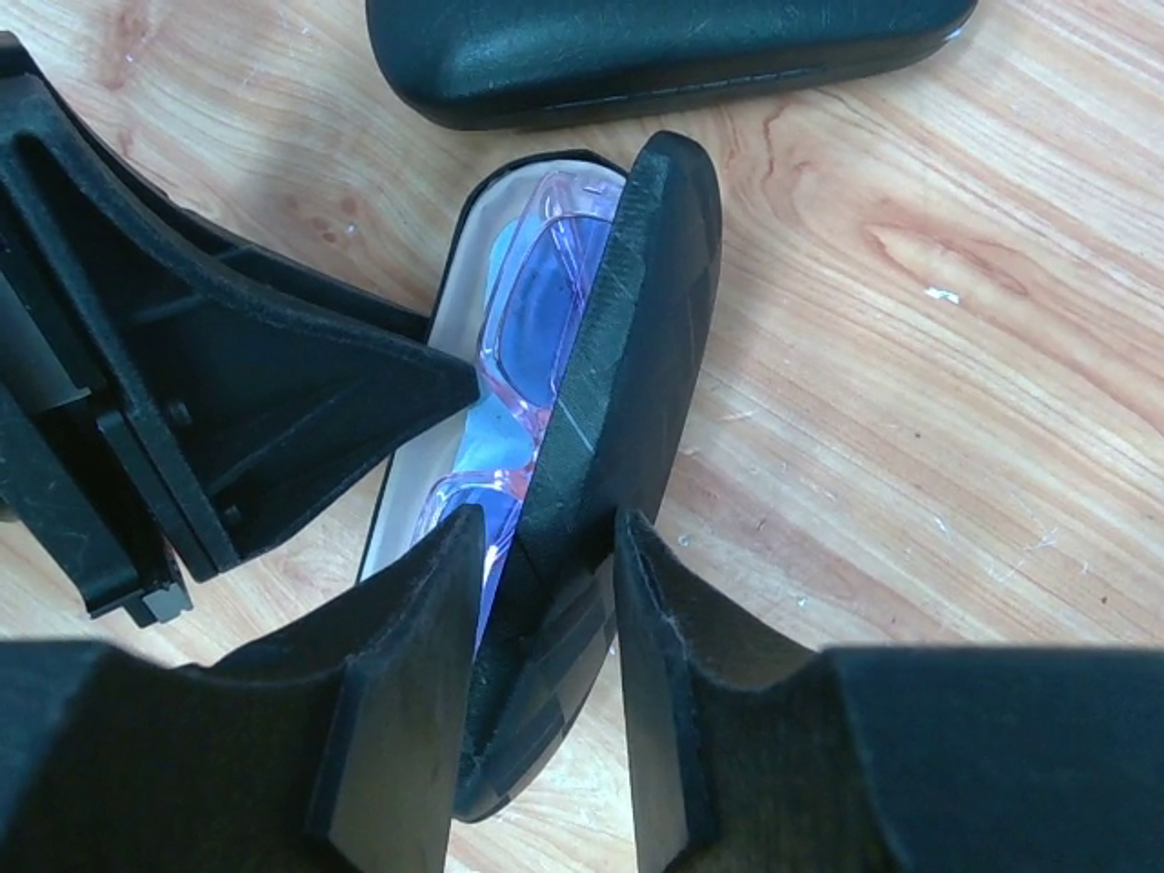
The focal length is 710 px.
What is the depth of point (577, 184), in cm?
19.3
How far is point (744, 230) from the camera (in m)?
0.207
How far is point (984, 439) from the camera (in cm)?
20.3
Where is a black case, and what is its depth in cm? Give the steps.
Pixel: (475, 64)
Edges: (379, 64), (908, 64)
Size in the image = 908 - 379 = 529 px
Real size ≈ 14.0 cm
Distance = focal length * real size / size in the image = 710 * 14.0 / 529 = 18.8 cm
